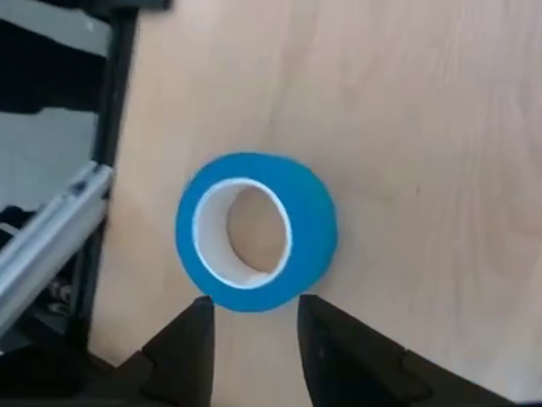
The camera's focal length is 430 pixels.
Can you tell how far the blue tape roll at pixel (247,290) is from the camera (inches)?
The blue tape roll at pixel (247,290) sits about 6.3 inches away.
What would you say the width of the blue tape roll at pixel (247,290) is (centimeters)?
About 6.3 centimeters, judging by the image.
